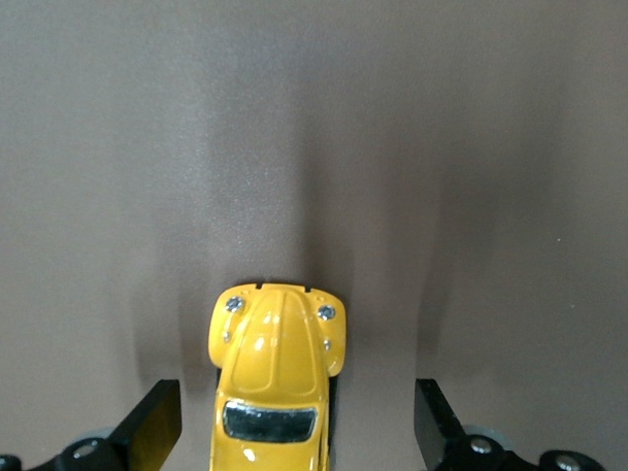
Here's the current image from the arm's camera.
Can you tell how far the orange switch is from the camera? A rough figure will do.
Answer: I don't see any orange switch in this image.
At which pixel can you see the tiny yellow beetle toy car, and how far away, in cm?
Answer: (274,381), 13 cm
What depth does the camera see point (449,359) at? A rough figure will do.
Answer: Estimated at 16 cm.
